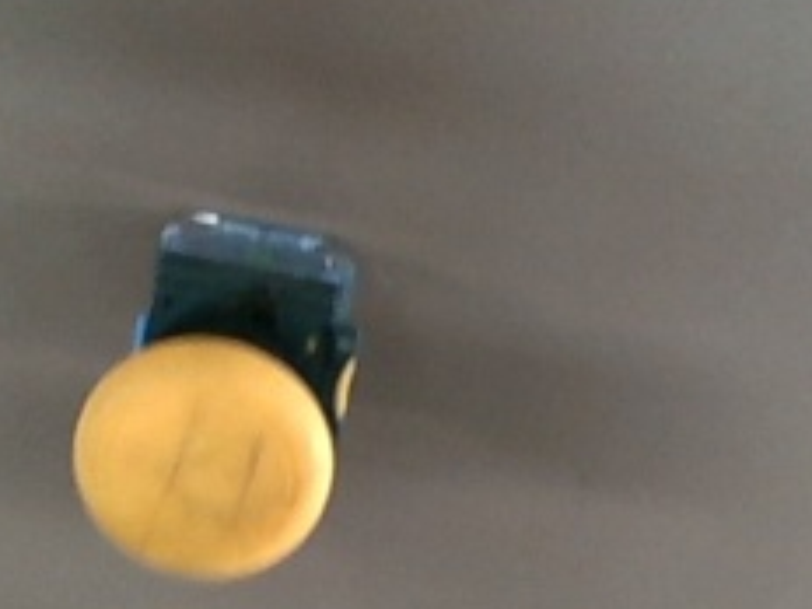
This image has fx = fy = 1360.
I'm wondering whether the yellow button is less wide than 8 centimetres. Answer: Yes.
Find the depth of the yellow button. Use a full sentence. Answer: As far as I can tell, the yellow button is 20.2 centimetres from the camera.
